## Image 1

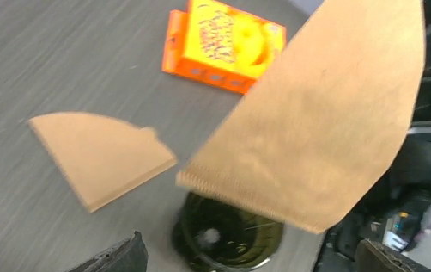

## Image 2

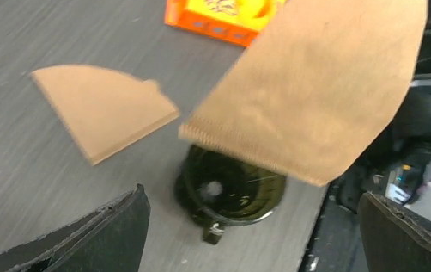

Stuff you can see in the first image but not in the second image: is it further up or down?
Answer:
Up
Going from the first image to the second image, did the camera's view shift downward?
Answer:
Yes
